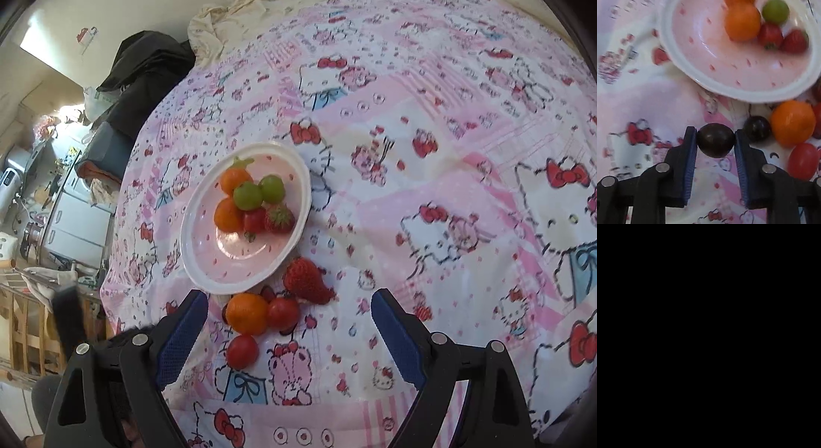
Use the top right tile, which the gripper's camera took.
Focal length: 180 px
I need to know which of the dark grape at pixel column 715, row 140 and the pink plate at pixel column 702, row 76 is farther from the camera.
pink plate
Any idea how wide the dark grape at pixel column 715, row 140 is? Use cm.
2.4
